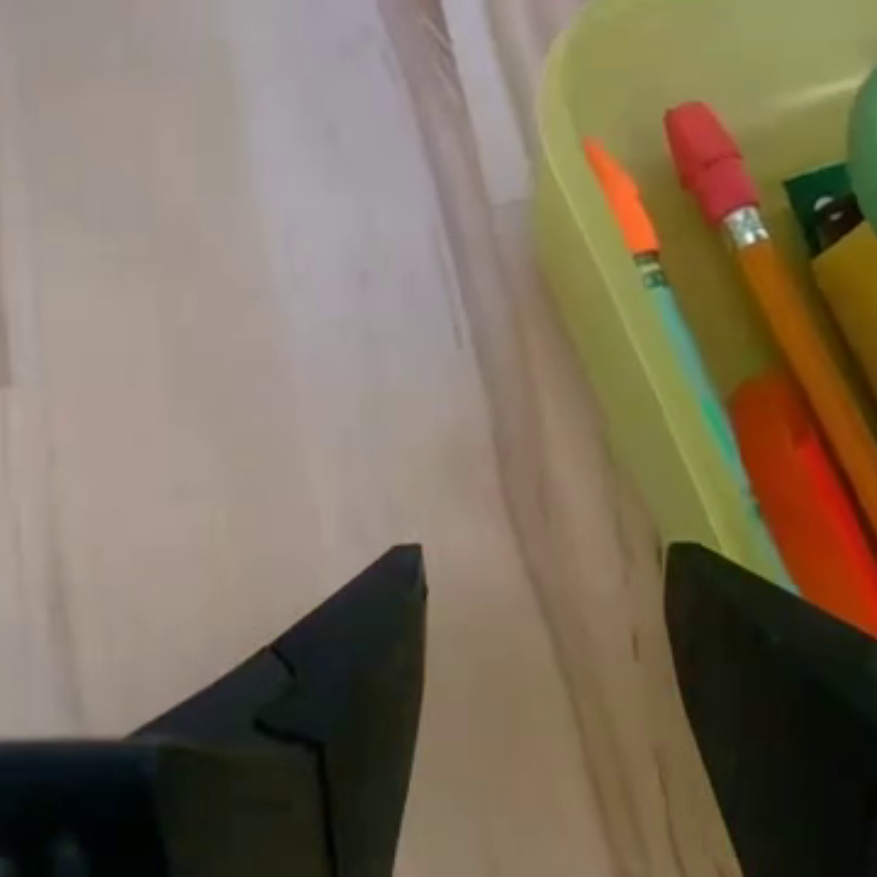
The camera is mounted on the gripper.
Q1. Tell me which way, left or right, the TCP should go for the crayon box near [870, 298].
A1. right

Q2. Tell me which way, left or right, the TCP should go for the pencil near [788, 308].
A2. right

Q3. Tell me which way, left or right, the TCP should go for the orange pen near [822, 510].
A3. right

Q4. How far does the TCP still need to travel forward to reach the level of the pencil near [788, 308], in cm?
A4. 3.7 cm

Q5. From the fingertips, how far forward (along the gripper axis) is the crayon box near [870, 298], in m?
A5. 0.029 m

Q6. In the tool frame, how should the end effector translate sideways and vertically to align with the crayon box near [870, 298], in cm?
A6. right: 5.1 cm; up: 3.3 cm

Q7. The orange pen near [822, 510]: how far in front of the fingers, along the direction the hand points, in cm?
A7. 1.6 cm

